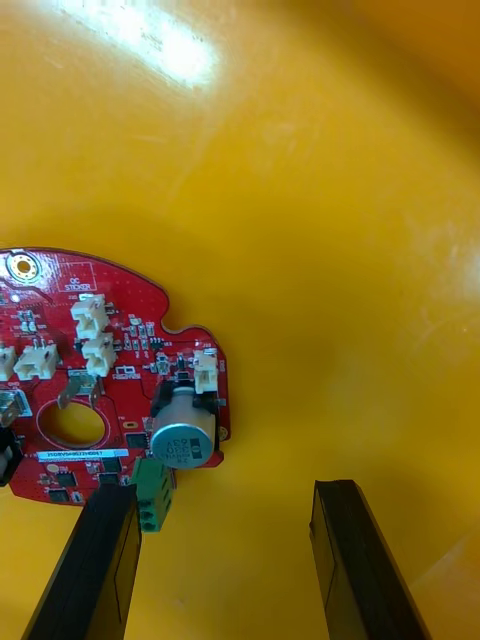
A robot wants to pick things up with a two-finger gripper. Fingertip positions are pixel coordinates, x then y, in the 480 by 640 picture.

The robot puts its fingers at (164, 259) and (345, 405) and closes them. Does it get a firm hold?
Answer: No

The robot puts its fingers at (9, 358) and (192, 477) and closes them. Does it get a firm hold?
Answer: No

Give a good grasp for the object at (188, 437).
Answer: [[137, 357], [245, 438]]

